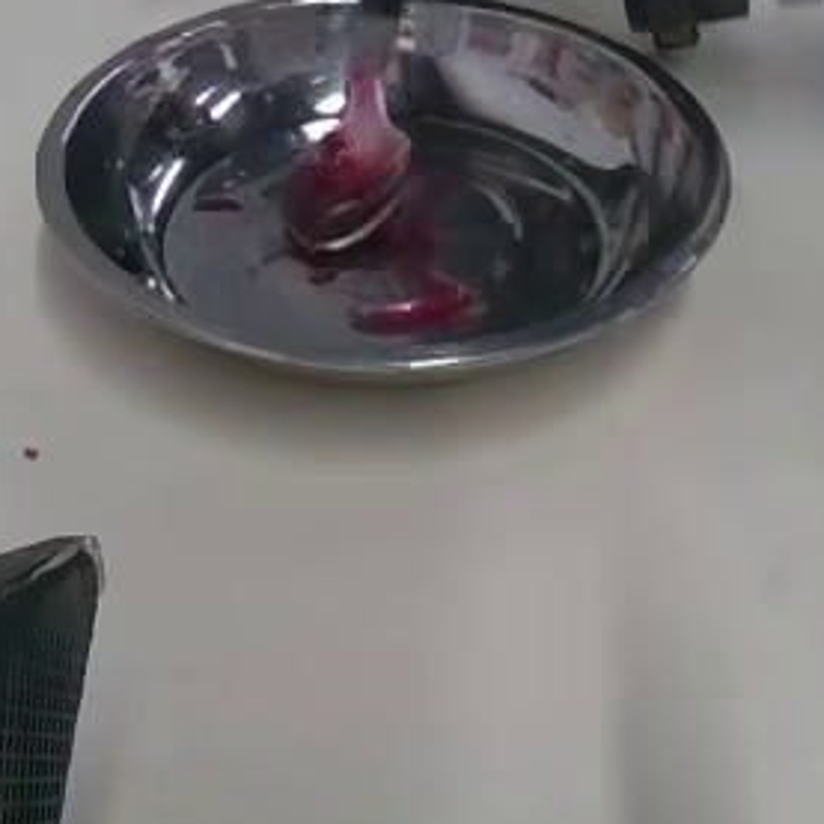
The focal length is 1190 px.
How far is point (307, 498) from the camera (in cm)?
20.3
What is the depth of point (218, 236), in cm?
24.7
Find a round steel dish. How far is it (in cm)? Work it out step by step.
Location: (566, 185)
Opposite edges: (38, 168), (724, 209)
Apparent size = sqrt((724 - 38)^2 + (209 - 168)^2) = 687 px
Physical size: about 13.3 cm
Distance = focal length * physical size / apparent size = 1190 * 13.3 / 687 = 23.0 cm
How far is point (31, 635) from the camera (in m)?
0.08
